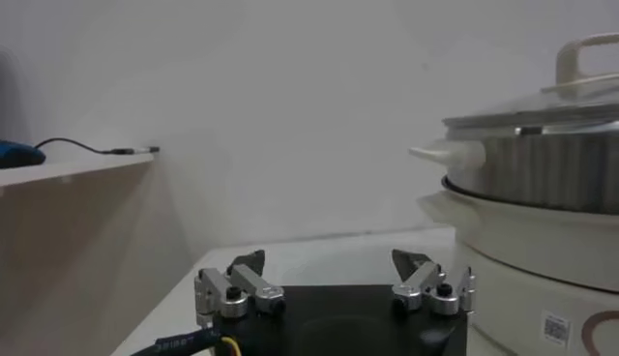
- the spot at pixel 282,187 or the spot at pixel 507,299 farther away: The spot at pixel 282,187
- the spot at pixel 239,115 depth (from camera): 0.632 m
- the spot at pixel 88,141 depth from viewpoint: 0.649 m
